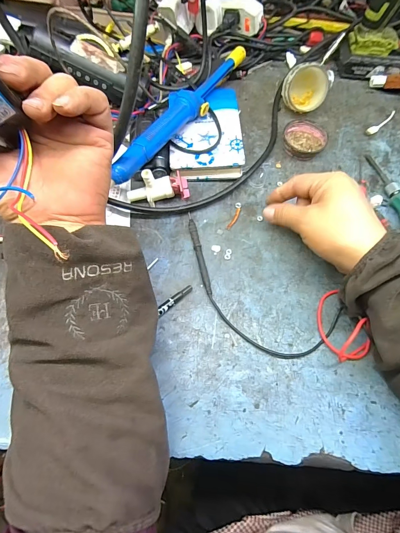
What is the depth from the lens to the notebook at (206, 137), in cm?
42.3
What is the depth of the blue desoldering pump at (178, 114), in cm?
39.7
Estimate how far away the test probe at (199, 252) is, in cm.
36.1
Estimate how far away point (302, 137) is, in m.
0.425
